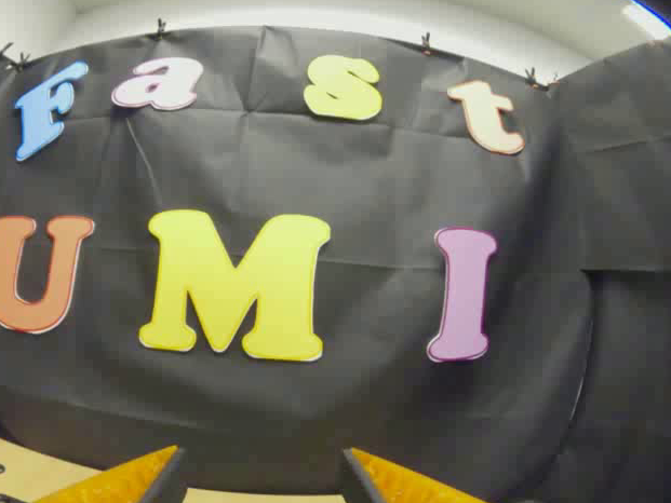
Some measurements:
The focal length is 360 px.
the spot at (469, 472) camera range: 62.2 cm
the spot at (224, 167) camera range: 68.8 cm
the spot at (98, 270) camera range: 56.9 cm
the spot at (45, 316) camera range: 51.3 cm
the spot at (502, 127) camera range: 87.8 cm
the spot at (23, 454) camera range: 38.9 cm
